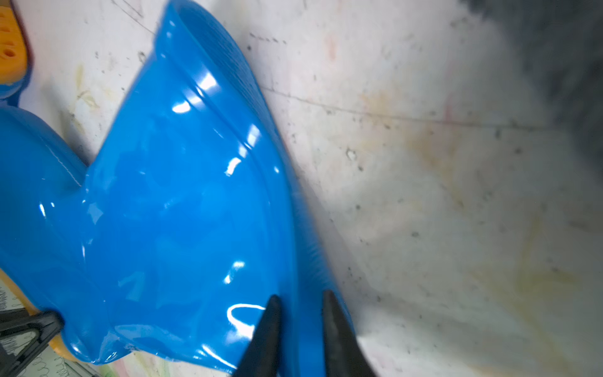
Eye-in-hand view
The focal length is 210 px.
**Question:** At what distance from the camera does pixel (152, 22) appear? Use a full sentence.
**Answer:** The z-distance from the camera to pixel (152, 22) is 13.2 cm.

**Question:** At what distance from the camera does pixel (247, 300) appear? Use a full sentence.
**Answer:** The z-distance from the camera to pixel (247, 300) is 11.4 cm.

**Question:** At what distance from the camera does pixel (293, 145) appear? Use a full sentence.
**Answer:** The z-distance from the camera to pixel (293, 145) is 10.1 cm.

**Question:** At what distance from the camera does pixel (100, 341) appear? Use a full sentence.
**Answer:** The z-distance from the camera to pixel (100, 341) is 18.4 cm.

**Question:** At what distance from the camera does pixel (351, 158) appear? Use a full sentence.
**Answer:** The z-distance from the camera to pixel (351, 158) is 9.0 cm.

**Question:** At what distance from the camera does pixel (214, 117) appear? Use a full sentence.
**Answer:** The z-distance from the camera to pixel (214, 117) is 9.9 cm.

